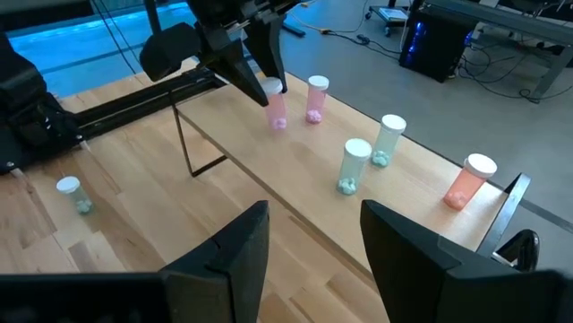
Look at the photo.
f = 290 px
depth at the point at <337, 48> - 296 cm
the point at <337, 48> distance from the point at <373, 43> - 46 cm
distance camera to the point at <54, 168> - 52 cm
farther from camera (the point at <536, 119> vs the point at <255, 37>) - The point at <536, 119>
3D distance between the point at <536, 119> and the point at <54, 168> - 291 cm
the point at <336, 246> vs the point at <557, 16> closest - The point at <336, 246>
